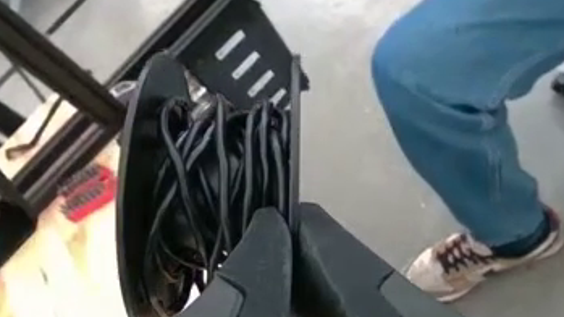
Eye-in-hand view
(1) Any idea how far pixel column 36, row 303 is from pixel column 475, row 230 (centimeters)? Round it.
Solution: 69 centimeters
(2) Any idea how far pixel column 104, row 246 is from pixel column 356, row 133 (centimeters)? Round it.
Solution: 95 centimeters
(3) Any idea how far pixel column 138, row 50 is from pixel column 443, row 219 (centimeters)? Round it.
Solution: 81 centimeters
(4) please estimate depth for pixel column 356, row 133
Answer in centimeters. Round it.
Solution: 142 centimeters
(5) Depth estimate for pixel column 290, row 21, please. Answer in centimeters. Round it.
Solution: 175 centimeters
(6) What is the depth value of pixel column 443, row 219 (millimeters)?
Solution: 1204 millimeters
